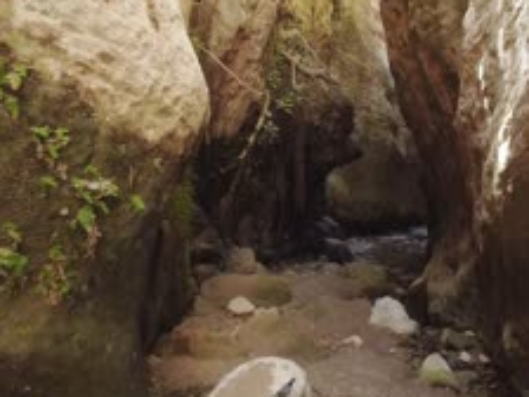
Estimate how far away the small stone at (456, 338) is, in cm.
688.7
